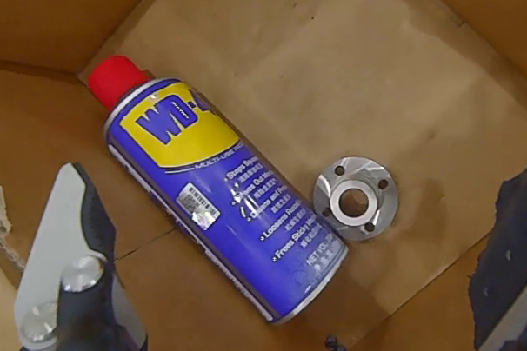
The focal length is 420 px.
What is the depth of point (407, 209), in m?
0.276
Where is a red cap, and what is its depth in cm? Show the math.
Location: (117, 81)
Endpoints: (94, 95), (134, 64)
Apparent span = sqrt((134 - 94)**2 + (95 - 64)**2) = 51 px
Actual span ~ 3.2 cm
Depth = focal length * actual span / apparent span = 420 * 3.2 / 51 = 26.4 cm
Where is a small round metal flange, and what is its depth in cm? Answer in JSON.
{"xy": [356, 203], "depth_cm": 27.2}
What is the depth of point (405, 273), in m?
0.278
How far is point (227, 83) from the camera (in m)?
0.294
